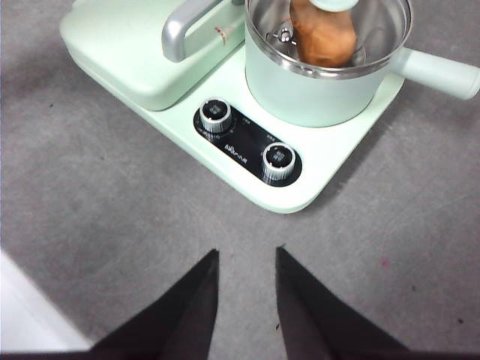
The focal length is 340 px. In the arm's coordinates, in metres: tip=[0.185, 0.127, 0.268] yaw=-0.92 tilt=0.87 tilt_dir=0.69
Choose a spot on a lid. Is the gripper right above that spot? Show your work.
Lid: at (112, 37)
Where the gripper would land: (253, 327)
Gap right in the picture ≈ -0.155 m
Gap up in the picture ≈ 0.284 m
Picture right, in the arm's axes = (cos(yaw), sin(yaw)) = (cos(-0.92), sin(-0.92)) = (0.606, -0.796)
Picture up, in the arm's axes = (-sin(yaw), cos(yaw)) = (0.796, 0.606)
Move = gap right × picture right + gap up × picture up = -0.155 × (0.606, -0.796) + 0.284 × (0.796, 0.606) = (0.132, 0.295) m
Goal = tip + move = (0.185, 0.127) + (0.132, 0.295) = (0.317, 0.422) m
Length of the move = √(0.132² + 0.295²) = 0.323 m
Lined up (within 0.02 m)? 0.323 ≥ 0.02, so no
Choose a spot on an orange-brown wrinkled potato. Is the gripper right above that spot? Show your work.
Orange-brown wrinkled potato: at (325, 37)
Where the gripper would land: (253, 327)
Gap right in the picture ≈ 0.070 m
Gap up in the picture ≈ 0.241 m
Picture right, in the arm's axes = (cos(yaw), sin(yaw)) = (cos(-0.92), sin(-0.92)) = (0.606, -0.796)
Picture up, in the arm's axes = (-sin(yaw), cos(yaw)) = (0.796, 0.606)
Move = gap right × picture right + gap up × picture up = 0.070 × (0.606, -0.796) + 0.241 × (0.796, 0.606) = (0.234, 0.090) m
Goal = tip + move = (0.185, 0.127) + (0.234, 0.090) = (0.419, 0.217) m
Length of the move = √(0.234² + 0.090²) = 0.251 m
Lined up (within 0.02 m)? 0.251 ≥ 0.02, so no
